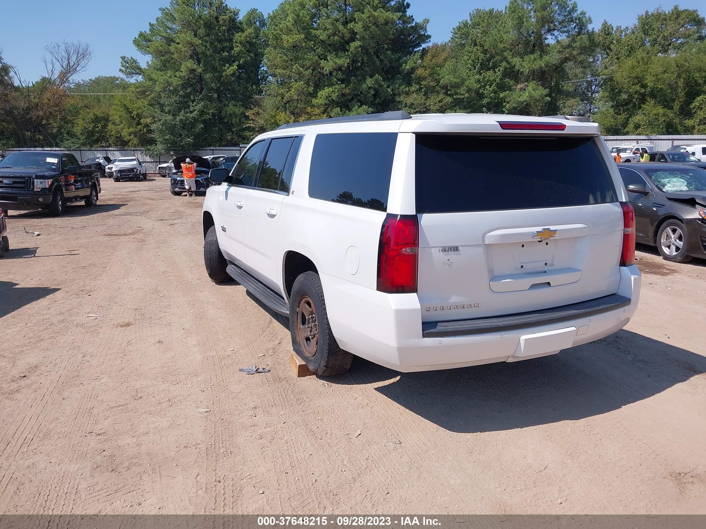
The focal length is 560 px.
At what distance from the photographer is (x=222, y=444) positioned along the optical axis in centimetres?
370

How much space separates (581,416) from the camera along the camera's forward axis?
4039 millimetres

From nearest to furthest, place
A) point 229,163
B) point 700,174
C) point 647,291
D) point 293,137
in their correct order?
point 293,137, point 647,291, point 700,174, point 229,163

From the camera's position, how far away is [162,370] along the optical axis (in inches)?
192

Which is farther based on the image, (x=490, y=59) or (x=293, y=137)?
(x=490, y=59)

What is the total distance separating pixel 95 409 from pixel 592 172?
162 inches

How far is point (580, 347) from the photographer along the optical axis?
5.46 m

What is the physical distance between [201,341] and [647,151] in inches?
1409

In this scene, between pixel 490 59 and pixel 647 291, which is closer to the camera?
pixel 647 291

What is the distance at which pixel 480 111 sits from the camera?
48656mm

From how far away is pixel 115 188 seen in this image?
30141 mm

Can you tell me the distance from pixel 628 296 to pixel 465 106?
159 feet

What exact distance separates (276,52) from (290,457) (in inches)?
1777

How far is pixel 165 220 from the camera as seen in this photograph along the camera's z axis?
15930mm

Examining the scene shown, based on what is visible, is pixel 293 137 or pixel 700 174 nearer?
pixel 293 137

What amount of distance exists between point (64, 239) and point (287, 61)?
35.1 metres

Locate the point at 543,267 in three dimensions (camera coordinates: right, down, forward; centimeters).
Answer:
(131, 2, 384)

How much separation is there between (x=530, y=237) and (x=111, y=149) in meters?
53.2

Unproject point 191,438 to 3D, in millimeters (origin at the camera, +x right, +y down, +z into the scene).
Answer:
(-1088, 1175, 3777)

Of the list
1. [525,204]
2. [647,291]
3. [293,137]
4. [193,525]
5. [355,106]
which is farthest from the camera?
[355,106]

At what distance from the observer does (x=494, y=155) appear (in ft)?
12.3

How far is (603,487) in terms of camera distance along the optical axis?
127 inches

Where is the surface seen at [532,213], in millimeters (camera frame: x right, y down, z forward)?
(1207, -343, 3756)
